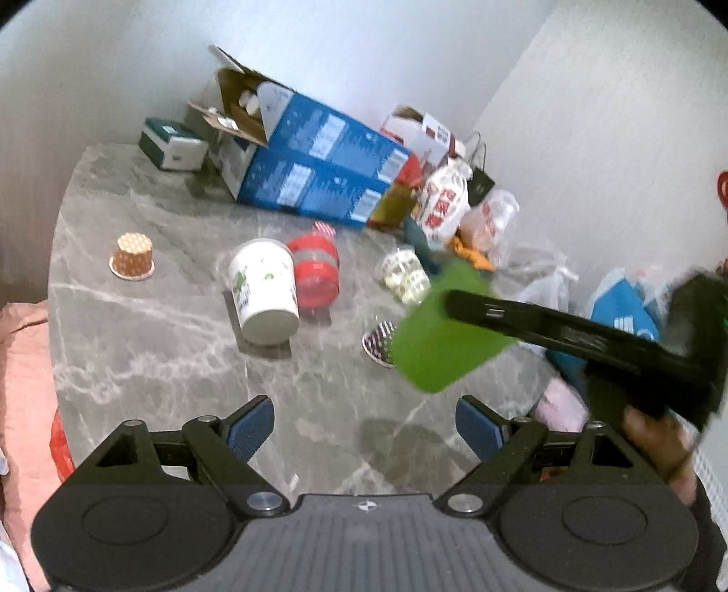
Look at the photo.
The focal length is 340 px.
### distance camera point (431, 349)
Estimated at 0.208 m.

### What distance separates point (569, 79) from the camera?
It's roughly 0.780 m from the lens.

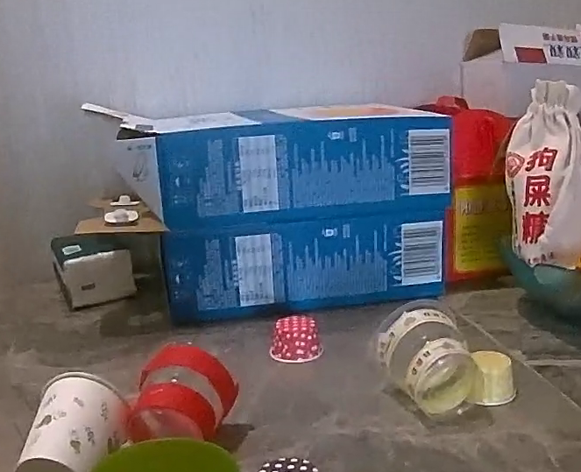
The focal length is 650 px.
### distance camera point (558, 302)
Estimated at 0.581 m.

### What distance separates point (556, 327) from the camera?
It's roughly 0.611 m from the lens.

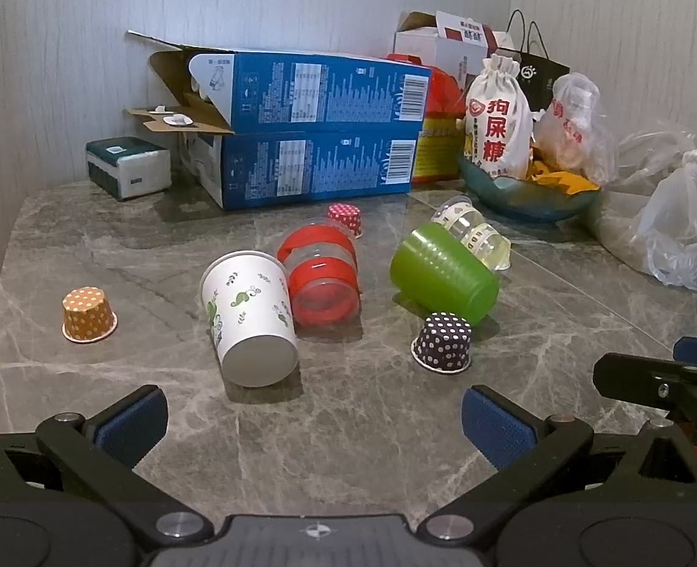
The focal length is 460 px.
### distance camera point (642, 127)
Estimated at 0.640 m.

### What distance separates point (61, 310) from the camera?
It's roughly 0.345 m from the lens.

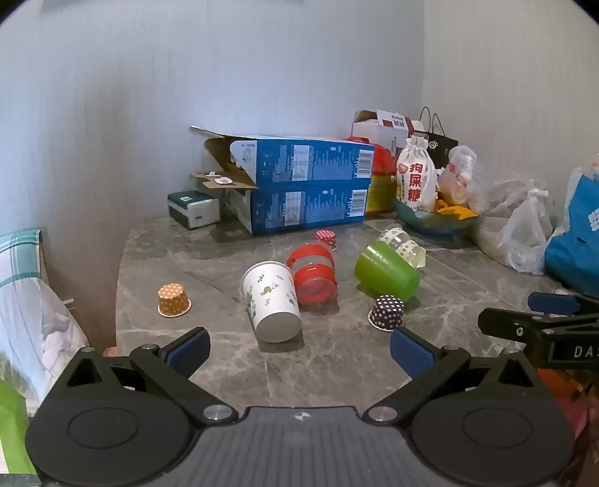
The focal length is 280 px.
### distance camera point (394, 42)
Estimated at 0.781 m.

### What distance separates point (115, 126) from the camera?
It's roughly 0.522 m from the lens.

